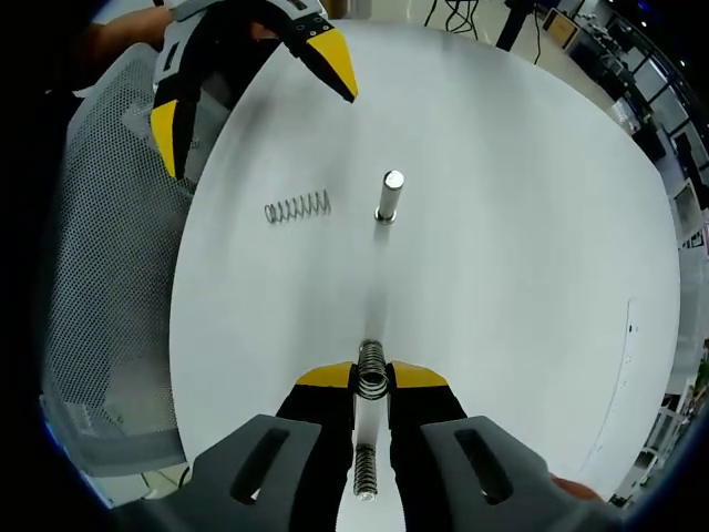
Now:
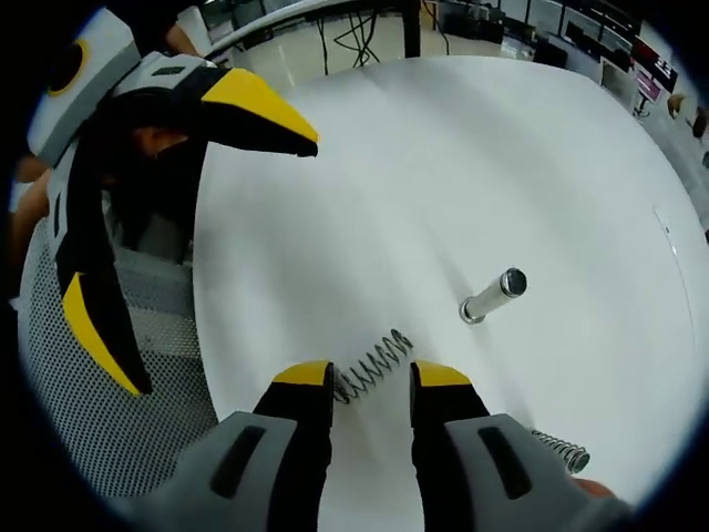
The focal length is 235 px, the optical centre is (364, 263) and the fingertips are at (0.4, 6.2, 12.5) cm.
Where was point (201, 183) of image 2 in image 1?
[265, 67]
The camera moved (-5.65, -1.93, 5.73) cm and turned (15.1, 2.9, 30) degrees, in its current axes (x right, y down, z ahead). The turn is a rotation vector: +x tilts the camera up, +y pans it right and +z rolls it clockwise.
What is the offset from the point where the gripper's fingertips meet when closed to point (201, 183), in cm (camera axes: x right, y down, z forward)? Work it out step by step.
In image 1: (265, 67)
Lens distortion: too large to triangulate
Estimated depth ≈ 20.8 cm
Right of the camera ≈ -18.5 cm
Down from the camera ≈ -9.0 cm
From the fingertips = (right, down, depth) − fingertips = (-18.5, -9.0, 20.8) − (0.4, 6.2, 12.5) = (-18.9, -15.2, 8.3) cm
Is that point where the fingertips would close? no
